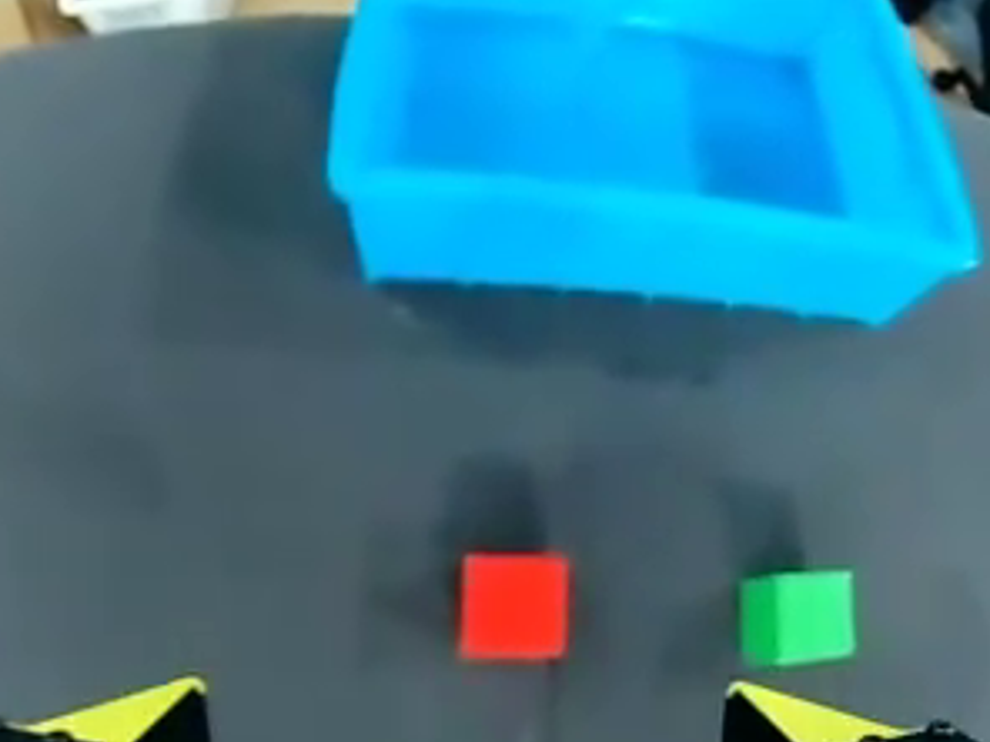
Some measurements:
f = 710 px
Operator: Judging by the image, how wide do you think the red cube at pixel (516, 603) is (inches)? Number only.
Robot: 1.3
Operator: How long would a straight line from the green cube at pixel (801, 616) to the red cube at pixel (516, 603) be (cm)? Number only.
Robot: 9.5
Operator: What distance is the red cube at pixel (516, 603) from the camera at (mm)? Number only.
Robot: 205
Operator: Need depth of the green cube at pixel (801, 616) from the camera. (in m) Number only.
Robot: 0.207
